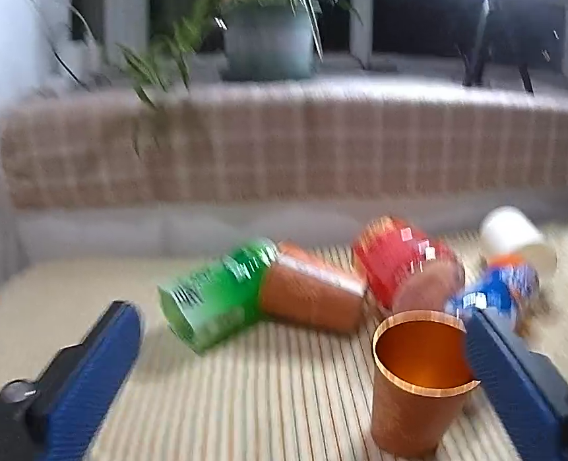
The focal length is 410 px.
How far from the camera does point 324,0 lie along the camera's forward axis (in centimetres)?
107.7

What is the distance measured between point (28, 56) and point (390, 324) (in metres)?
0.618

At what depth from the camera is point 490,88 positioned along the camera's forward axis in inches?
22.03

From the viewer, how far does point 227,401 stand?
295 mm

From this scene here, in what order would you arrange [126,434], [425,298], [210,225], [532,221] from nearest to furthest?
1. [126,434]
2. [425,298]
3. [210,225]
4. [532,221]

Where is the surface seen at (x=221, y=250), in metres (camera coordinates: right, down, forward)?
(-0.082, 0.026, 0.531)

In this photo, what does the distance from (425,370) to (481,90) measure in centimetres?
45.8

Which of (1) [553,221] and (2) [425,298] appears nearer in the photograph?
(2) [425,298]

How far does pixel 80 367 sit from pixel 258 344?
0.935ft

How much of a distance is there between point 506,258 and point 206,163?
0.349 m

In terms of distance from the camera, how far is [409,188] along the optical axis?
51.3cm

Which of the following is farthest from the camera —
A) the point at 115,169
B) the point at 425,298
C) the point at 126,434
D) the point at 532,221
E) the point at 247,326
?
the point at 532,221

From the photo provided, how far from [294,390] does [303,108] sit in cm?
30.9

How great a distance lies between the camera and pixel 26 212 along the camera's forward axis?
18.66 inches

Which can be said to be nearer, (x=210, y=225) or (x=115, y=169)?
(x=115, y=169)

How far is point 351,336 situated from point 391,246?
0.090 meters

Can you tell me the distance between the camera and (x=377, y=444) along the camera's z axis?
0.823 ft

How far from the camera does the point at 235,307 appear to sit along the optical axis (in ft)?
1.144

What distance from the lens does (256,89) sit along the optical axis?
18.36 inches

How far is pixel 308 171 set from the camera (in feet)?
1.613

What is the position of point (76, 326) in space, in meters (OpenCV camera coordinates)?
(-0.211, 0.100, 0.368)

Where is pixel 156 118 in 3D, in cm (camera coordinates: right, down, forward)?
(-14.9, -12.8, 44.3)
